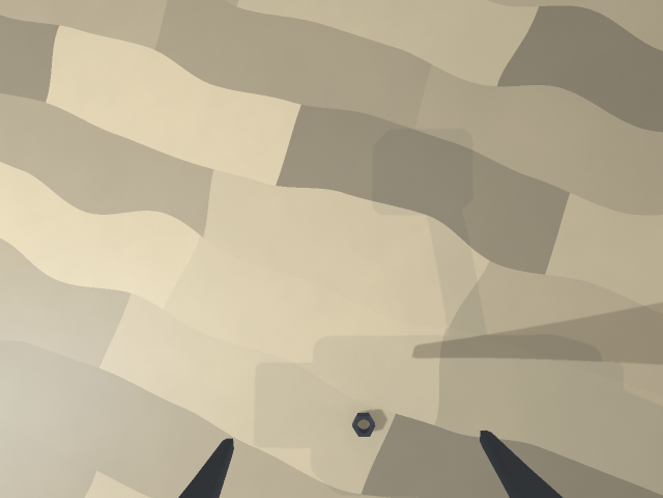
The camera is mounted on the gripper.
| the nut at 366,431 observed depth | 18.3 cm |
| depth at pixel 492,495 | 18.0 cm |
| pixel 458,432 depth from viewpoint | 18.3 cm |
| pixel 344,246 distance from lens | 19.2 cm |
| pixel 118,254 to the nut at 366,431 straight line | 15.7 cm |
